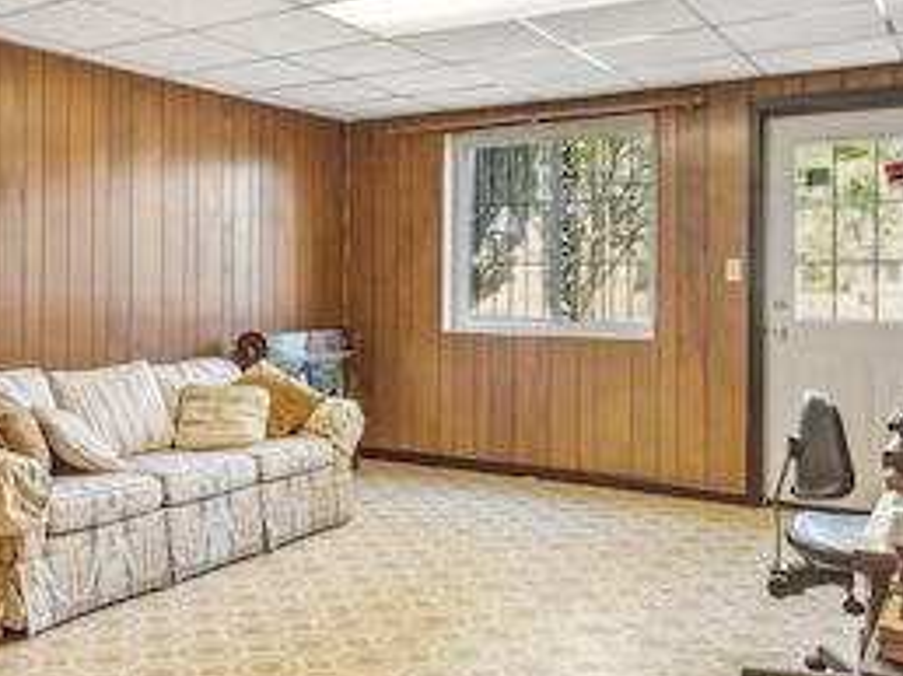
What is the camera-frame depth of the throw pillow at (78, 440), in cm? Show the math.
Edges: (33, 407), (103, 473)
Physical size parallel to the image plane ≈ 39.9 cm
Size in pixels = √((103 - 33)² + (473 - 407)²) = 96 px
Focal length ≈ 980 px
Depth = focal length · physical size / size in pixels = 980 · 39.9 / 96 = 407.3 cm
